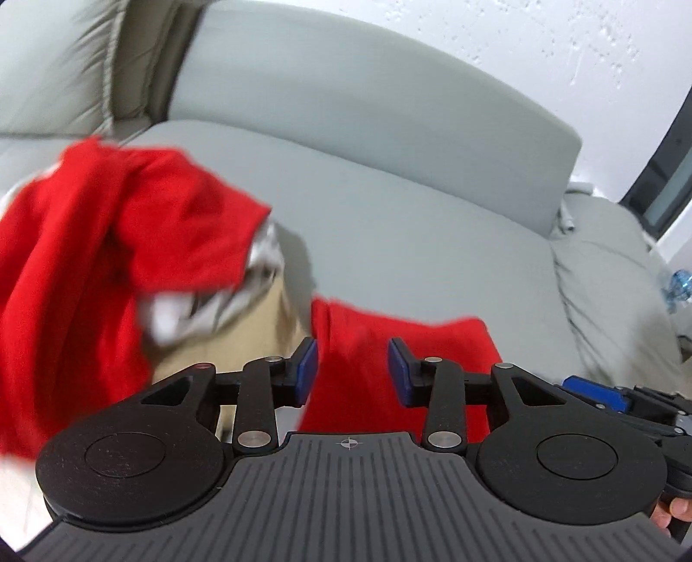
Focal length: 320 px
Looking at this photo, would you say pixel (160, 95) is nearer to the camera than pixel (621, 365)?
Answer:
nope
Tell me how far into the scene pixel (349, 142) sits, measured from the camera.
Answer:
23 inches
depth from camera for pixel (142, 163)
Answer:
7 inches
Could you tell me how far apart pixel (349, 142) and pixel (445, 120) really are?
Answer:
7 inches
Need depth of pixel (445, 120) from the camera.
Answer:
22 inches
